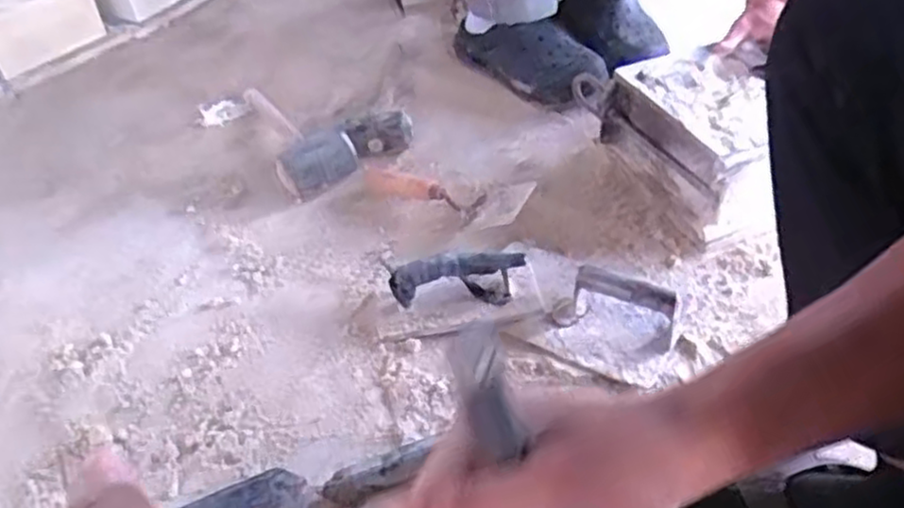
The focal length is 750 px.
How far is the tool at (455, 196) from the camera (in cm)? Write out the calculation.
Opposite edges: (362, 179), (529, 197)
True size across the view: about 21.3 cm
Size in the image = sqrt((529 - 362)^2 + (197 - 179)^2) = 168 px
Distance = focal length * true size / size in the image = 750 * 21.3 / 168 = 95.1 cm
